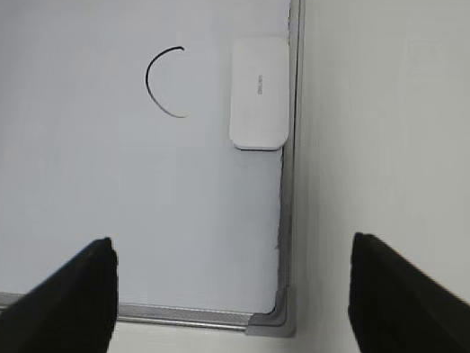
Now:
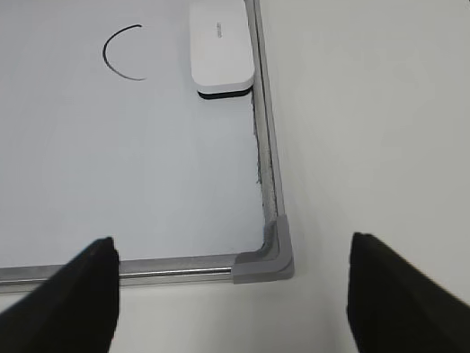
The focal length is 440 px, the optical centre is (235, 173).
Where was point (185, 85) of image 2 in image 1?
[220, 131]
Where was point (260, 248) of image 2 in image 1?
[270, 311]
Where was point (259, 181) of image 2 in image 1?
[277, 247]
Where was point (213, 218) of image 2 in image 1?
[235, 276]
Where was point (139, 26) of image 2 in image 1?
[182, 49]
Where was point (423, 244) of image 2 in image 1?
hidden
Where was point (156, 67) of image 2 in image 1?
[196, 104]
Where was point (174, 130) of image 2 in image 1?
[208, 179]
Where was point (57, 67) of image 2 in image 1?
[103, 90]
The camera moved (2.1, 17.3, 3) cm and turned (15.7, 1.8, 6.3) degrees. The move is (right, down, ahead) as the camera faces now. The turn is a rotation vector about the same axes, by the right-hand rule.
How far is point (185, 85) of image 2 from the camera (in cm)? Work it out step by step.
In image 1: (220, 131)
Lens distortion: small
With the camera's turn undone = (220, 131) rotated by (-15.7, -1.8, -6.3) degrees = (208, 255)
Shift in y = 255 - 85 = 170 px
Pixels from centre = 255 - 173 = 82 px
Depth = (focal length * move down - pixels from centre * move ahead) / shift = (440 * 17.3 - 82 * 3) / 170 = (7612 - 246) / 170 = 7366 / 170 = 43.3 cm
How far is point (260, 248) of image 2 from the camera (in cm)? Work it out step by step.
In image 1: (270, 311)
Lens distortion: small
With the camera's turn undone = (270, 311) rotated by (-15.7, -1.8, -6.3) degrees = (284, 454)
Shift in y = 454 - 248 = 206 px
Pixels from centre = 454 - 173 = 281 px
Depth = (focal length * move down - pixels from centre * move ahead) / shift = (440 * 17.3 - 281 * 3) / 206 = (7612 - 843) / 206 = 6769 / 206 = 32.9 cm
